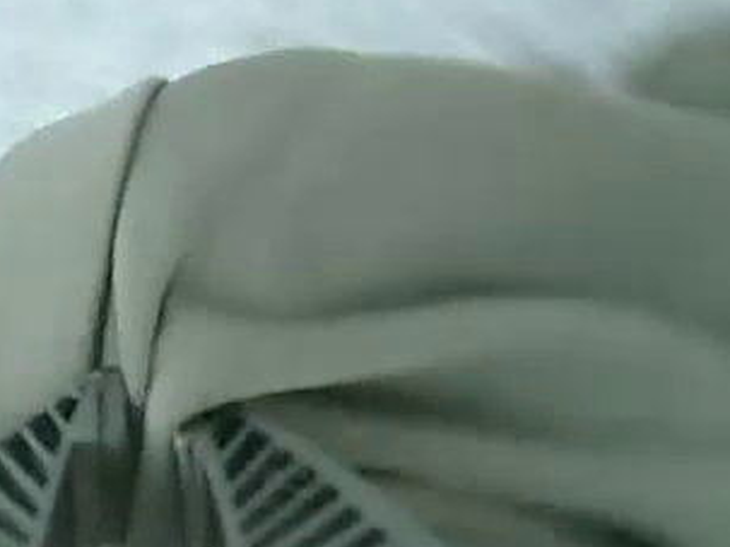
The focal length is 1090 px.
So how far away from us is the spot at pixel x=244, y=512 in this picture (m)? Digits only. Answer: 0.106
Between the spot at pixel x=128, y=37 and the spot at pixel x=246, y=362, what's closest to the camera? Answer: spot at pixel x=246, y=362
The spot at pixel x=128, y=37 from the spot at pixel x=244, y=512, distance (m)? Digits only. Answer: 0.302
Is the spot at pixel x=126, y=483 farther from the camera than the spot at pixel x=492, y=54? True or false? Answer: false
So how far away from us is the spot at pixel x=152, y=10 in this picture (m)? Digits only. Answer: 0.383
